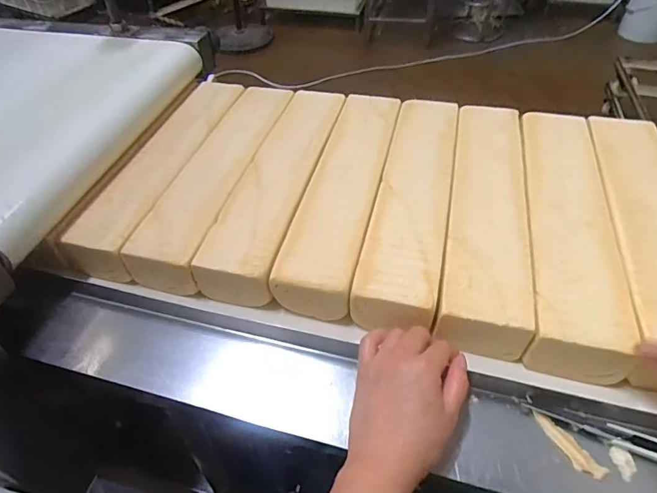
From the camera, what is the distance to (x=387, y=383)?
0.352m

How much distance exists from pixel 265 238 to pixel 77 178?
25.3cm

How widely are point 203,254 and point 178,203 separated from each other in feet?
0.279

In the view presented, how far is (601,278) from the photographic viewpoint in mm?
425

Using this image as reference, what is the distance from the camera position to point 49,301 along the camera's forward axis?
46.2 centimetres

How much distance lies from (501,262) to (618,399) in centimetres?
14.4

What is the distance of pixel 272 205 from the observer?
498 millimetres

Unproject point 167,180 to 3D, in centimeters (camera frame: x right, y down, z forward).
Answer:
(-19.5, -8.0, 54.1)

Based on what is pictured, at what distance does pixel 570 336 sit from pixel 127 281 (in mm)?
430

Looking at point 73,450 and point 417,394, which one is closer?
point 417,394

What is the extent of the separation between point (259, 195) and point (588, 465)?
38.4cm

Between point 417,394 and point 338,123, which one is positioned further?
point 338,123

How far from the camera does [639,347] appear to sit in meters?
0.368

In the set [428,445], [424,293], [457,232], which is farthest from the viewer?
[457,232]

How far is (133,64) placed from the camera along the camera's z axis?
682 millimetres

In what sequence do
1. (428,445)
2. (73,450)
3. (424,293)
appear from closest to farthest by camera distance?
(428,445) < (424,293) < (73,450)

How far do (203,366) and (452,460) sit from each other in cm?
22.6

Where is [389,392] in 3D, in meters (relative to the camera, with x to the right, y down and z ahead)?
(0.046, 0.110, 0.349)

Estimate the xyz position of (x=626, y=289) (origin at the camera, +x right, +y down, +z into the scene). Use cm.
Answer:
(26.0, 3.8, 41.7)

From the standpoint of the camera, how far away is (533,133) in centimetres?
58.5

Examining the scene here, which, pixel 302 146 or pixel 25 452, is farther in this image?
pixel 302 146

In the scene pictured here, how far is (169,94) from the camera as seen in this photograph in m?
0.659

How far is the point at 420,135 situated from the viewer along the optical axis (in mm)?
585
